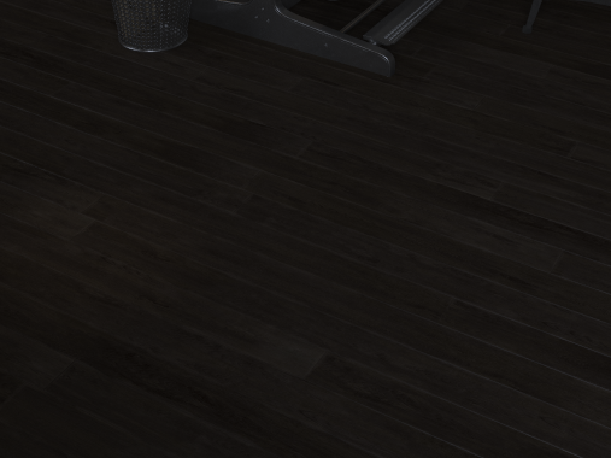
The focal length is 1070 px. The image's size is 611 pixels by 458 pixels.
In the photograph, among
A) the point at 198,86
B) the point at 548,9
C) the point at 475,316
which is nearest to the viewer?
the point at 475,316

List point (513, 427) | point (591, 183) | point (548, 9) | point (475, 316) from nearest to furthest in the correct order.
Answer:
point (513, 427)
point (475, 316)
point (591, 183)
point (548, 9)

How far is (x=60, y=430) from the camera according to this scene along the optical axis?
221 centimetres

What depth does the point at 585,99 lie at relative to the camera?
344 centimetres

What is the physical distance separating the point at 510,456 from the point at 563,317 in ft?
1.57

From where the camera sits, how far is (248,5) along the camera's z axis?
3633mm

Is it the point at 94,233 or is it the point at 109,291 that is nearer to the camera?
the point at 109,291

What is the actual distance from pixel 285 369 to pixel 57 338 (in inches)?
20.7

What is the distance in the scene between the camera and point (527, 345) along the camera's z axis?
8.19ft

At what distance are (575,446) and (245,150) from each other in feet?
4.29

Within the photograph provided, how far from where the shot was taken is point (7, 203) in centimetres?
284

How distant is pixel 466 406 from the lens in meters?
2.33

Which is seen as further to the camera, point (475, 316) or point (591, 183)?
point (591, 183)

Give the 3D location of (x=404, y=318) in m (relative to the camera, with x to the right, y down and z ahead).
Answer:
(0.23, 0.21, 2.55)

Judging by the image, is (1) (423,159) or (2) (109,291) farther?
(1) (423,159)

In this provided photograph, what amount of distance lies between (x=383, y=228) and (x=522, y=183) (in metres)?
0.47

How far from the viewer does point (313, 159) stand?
3079mm

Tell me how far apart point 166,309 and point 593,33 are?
209cm

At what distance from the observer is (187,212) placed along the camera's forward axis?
285cm

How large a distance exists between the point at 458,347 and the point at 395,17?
1574 millimetres

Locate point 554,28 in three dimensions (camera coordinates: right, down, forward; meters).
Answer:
(0.90, -0.73, 3.86)

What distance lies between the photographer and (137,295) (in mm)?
2564

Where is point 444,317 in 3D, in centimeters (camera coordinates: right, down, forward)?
(33, 21, 256)
